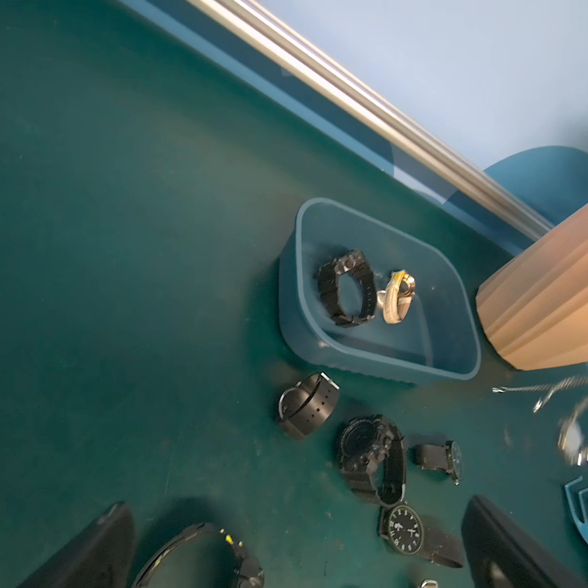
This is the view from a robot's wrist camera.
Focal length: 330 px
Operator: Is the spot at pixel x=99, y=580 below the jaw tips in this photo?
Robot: Yes
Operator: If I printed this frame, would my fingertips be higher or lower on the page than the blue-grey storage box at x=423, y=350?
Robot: Lower
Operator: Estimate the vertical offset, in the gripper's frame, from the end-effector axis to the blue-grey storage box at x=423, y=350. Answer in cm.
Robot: Down 14.3 cm
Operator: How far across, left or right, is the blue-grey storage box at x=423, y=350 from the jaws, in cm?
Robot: Right 15.5 cm
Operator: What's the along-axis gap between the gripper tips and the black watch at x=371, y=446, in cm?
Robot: Roughly 13.5 cm
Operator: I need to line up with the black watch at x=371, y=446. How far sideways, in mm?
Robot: Right 60 mm
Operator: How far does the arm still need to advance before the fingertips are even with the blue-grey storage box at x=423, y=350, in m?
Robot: Roughly 0.283 m
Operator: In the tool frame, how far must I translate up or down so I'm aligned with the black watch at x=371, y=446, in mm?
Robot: Down 134 mm
